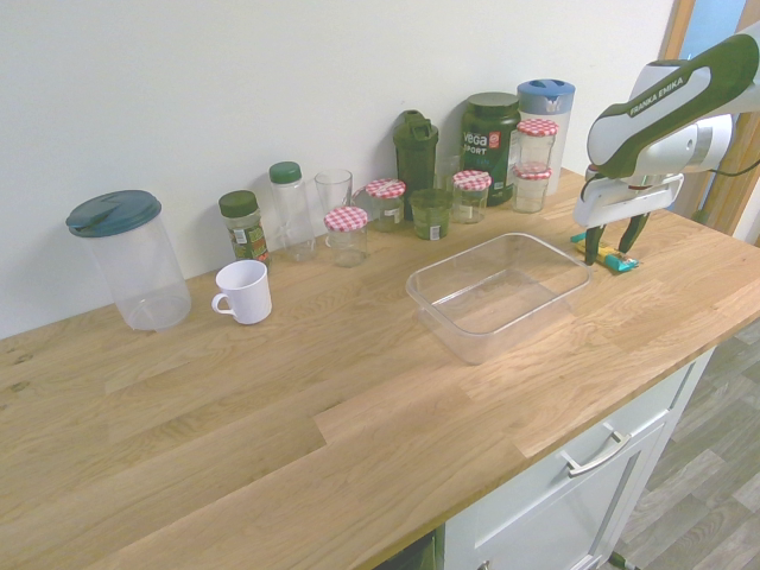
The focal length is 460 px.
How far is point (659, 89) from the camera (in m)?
0.53
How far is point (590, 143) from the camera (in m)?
0.65
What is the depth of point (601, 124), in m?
0.63
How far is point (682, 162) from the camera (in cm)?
61.6
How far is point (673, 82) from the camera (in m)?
0.51
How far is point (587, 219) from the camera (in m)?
0.77
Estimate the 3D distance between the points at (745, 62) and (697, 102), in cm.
5.2
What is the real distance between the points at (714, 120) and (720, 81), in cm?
16.8
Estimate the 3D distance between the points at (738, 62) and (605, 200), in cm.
33.2
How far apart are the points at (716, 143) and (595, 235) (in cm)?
24.4
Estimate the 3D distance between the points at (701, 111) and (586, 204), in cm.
28.0
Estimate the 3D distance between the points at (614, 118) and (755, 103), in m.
0.17
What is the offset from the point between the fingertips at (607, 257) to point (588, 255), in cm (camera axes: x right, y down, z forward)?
-4.8, -0.1, -2.6
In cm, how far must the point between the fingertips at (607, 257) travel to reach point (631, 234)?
5.7
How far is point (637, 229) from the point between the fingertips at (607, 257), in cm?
7.0
